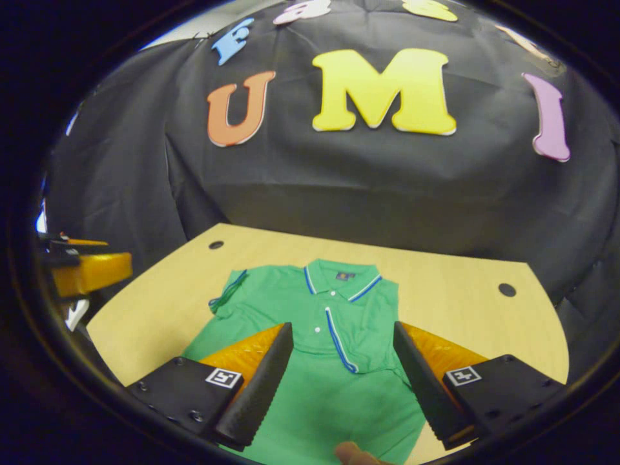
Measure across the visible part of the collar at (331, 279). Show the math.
Real size ≈ 15.8 cm
Edge pixels: (305, 277), (375, 285)
Size in pixels = √((375 − 305)² + (285 − 277)²) = 70 px
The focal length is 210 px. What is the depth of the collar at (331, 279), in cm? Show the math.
Depth = focal length × real size / size in pixels = 210 × 15.8 / 70 = 47.4 cm
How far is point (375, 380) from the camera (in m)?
0.226
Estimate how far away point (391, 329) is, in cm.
32.0
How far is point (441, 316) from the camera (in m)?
0.341
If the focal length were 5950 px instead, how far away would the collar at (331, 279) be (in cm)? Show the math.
Depth = focal length × real size / size in pixels = 5950 × 15.8 / 70 = 1343.0 cm
